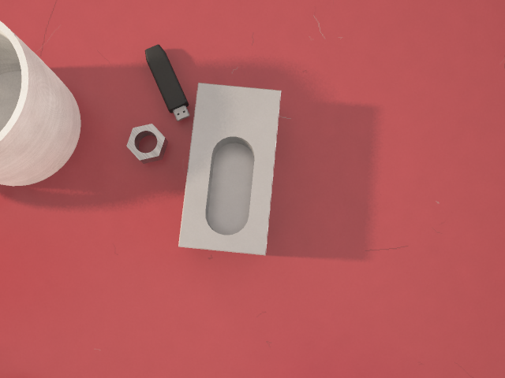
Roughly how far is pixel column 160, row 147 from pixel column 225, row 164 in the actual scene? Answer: Around 0.04 m
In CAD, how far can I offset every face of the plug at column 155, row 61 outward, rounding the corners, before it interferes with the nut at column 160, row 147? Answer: Around 0.01 m
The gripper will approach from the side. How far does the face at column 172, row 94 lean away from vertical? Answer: Around 90°
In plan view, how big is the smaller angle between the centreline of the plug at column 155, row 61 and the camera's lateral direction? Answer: Around 66°
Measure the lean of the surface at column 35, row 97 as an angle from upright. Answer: Around 0°
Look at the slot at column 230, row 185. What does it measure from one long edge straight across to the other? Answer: Around 0.02 m
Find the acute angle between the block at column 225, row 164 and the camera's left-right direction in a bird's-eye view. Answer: Around 84°
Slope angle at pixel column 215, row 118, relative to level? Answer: Around 0°
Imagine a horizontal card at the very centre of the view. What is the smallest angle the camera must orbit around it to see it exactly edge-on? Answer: Around 82°
